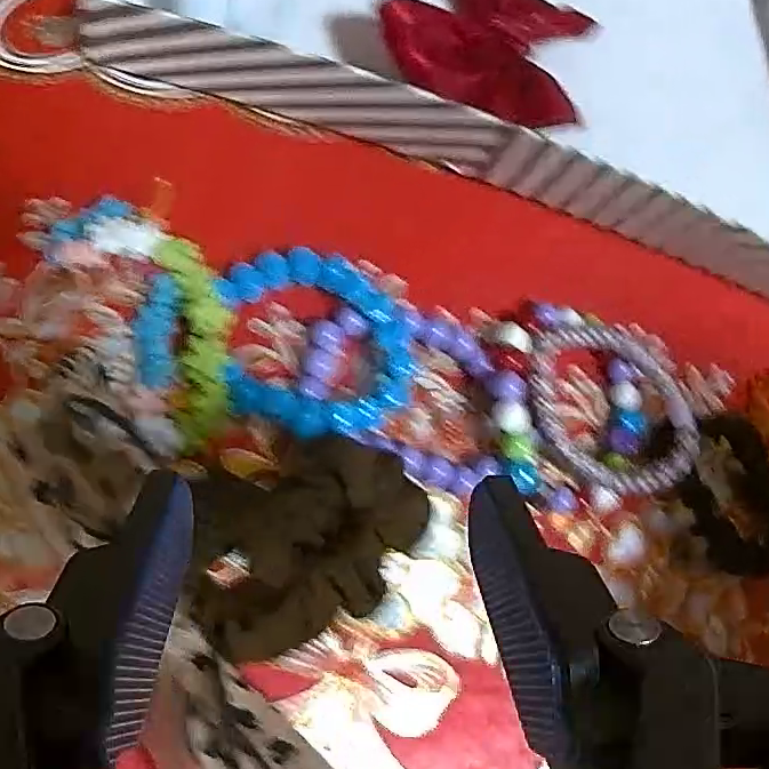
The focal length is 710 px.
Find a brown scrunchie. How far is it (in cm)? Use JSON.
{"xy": [313, 539], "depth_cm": 17.6}
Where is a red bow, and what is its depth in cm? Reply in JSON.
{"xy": [465, 55], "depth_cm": 23.7}
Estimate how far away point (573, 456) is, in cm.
20.7
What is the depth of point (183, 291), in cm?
19.8
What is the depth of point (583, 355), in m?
0.233
